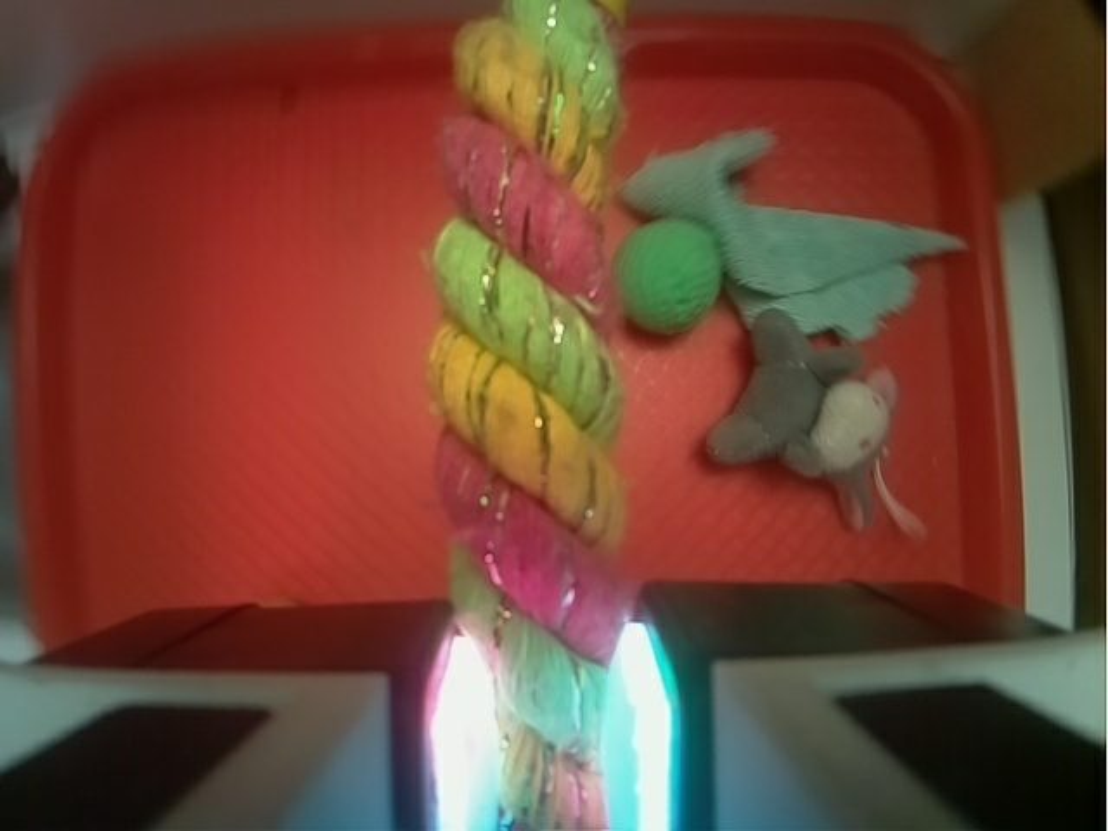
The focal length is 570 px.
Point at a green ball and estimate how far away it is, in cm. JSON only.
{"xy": [667, 264], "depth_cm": 19.3}
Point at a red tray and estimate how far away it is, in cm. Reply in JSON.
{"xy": [236, 206], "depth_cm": 24.0}
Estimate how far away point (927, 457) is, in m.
0.226
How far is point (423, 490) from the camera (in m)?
0.233
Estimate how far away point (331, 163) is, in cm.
23.8
